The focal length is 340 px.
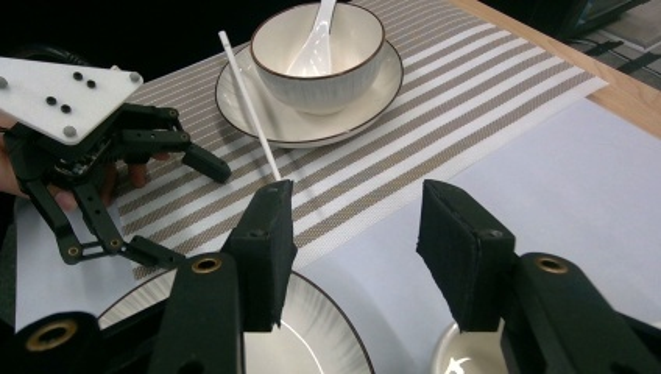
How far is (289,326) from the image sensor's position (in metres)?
0.21

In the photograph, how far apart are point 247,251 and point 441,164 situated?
9.54 inches

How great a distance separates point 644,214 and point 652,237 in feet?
0.06

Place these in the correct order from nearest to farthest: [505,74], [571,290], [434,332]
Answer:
[571,290]
[434,332]
[505,74]

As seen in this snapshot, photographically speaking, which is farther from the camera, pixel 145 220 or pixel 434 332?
pixel 145 220

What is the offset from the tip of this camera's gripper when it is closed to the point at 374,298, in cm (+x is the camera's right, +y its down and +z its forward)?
(2.1, 6.8, 11.4)

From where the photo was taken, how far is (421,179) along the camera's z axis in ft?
0.91

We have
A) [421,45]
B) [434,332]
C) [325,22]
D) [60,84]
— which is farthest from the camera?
[421,45]

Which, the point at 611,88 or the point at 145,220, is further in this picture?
the point at 611,88

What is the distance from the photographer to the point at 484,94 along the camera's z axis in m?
0.33

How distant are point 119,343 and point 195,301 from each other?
1.7 cm

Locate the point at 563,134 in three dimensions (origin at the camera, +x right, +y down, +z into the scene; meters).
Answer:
(0.202, -0.045, 0.290)

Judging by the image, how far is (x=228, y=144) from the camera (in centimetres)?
32.6

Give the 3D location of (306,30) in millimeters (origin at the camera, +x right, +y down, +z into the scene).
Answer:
(-22, -152, 328)

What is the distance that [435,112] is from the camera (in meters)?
0.32

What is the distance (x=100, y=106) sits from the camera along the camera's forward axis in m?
0.19

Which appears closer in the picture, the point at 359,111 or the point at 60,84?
the point at 60,84

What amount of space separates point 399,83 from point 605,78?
235mm

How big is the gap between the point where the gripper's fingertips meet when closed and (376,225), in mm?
150

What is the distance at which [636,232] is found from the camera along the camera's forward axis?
0.766 ft

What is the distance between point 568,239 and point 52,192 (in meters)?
0.36

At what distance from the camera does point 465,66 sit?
35.7 cm

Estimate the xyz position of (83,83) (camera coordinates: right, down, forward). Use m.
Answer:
(-0.137, -0.058, 0.187)

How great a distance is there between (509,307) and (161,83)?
16.78 inches

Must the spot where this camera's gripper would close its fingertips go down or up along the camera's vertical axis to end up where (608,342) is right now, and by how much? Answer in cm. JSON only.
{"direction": "down", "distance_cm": 1.7}

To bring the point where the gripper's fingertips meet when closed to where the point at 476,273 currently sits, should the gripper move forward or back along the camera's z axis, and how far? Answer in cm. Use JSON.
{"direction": "back", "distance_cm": 4.0}

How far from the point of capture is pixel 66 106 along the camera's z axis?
0.18m
